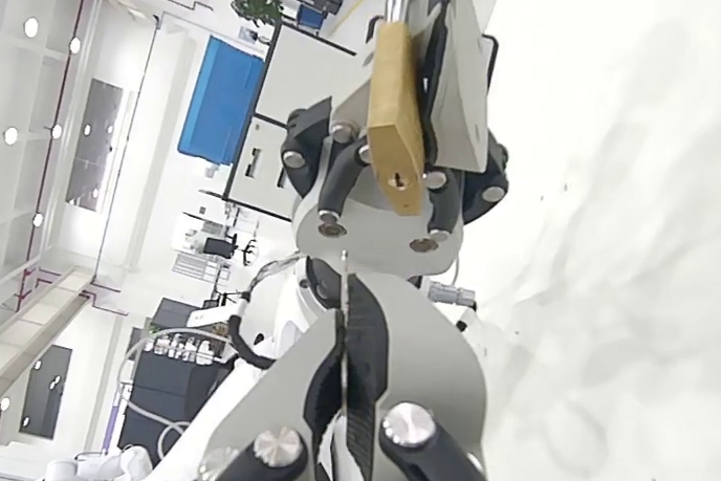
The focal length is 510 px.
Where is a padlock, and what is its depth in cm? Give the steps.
Pixel: (399, 104)
Endpoints: (383, 19), (402, 215)
Size in pixels = sqrt((402 - 383)**2 + (215 - 19)**2) = 197 px
Real size ~ 5.2 cm
Distance = focal length * real size / size in pixels = 510 * 5.2 / 197 = 13.5 cm
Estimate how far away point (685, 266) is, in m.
0.23
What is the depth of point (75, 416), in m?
5.42
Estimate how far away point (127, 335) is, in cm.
564.1
